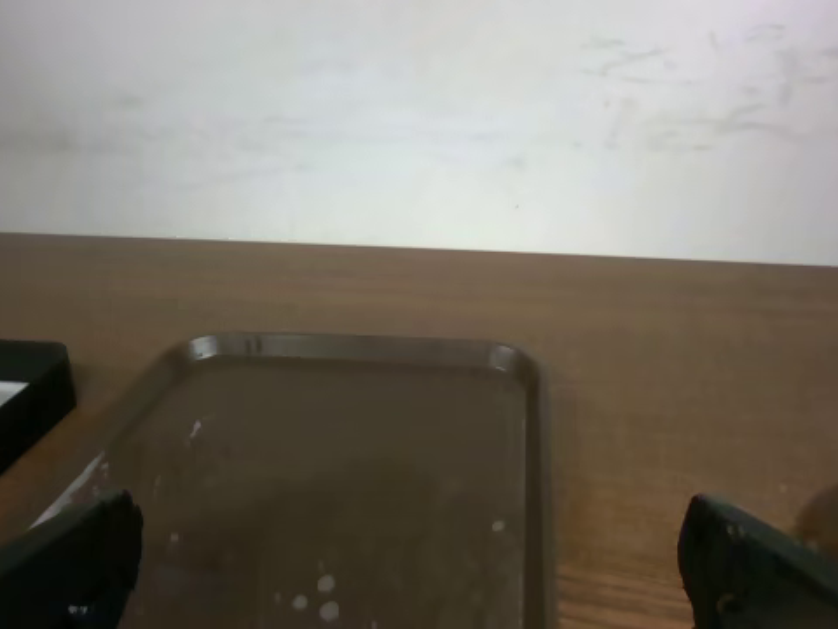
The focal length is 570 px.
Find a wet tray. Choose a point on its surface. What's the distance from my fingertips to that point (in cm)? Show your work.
Where the fingertips would meet: pixel (405, 520), depth ≈ 9.5 cm
Wet tray: pixel (329, 460), depth ≈ 35.6 cm
Forward = object depth - fingertip depth = 35.6 - 9.5 = 26.1 cm
Right of the fingertips ≈ -4.9 cm
Down from the fingertips ≈ 5.8 cm
Distance = sqrt(forward^2 + right^2 + down^2) = sqrt(26.1^2 + (-4.9)^2 + 5.8^2) = 27.2 cm
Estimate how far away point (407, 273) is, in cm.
60.3
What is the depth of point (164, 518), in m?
0.322
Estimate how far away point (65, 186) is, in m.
0.744
